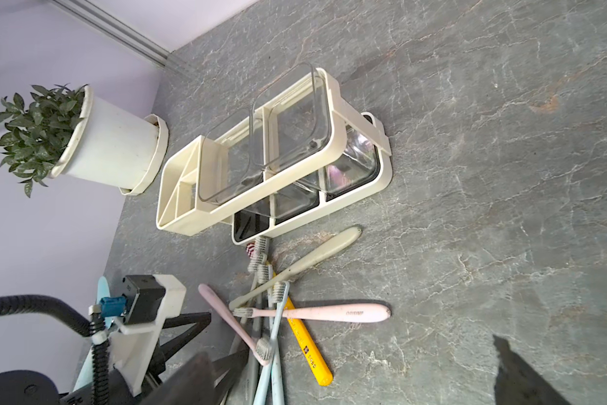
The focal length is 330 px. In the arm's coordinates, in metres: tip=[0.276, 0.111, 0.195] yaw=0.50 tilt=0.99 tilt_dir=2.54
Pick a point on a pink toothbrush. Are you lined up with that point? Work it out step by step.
Pink toothbrush: pixel (260, 346)
Where the gripper would land if it went straight down: (496, 347)
Offset right in the image ≈ -0.245 m
Offset up in the image ≈ -0.008 m
Image right, in the arm's axes = (cos(yaw), sin(yaw)) = (cos(0.50), sin(0.50)) = (0.878, 0.479)
Image up, in the arm's axes = (-sin(yaw), cos(yaw)) = (-0.479, 0.878)
Move = offset right × image right + offset up × image up = -0.245 × (0.878, 0.479) + (-0.008) × (-0.479, 0.878) = (-0.211, -0.124) m
Target = tip + move = (0.276, 0.111) + (-0.211, -0.124) = (0.065, -0.013) m
Length of the move = √((-0.211)² + (-0.124)²) = 0.245 m
Lined up (within 0.02 m)? 0.245 ≥ 0.02, so no
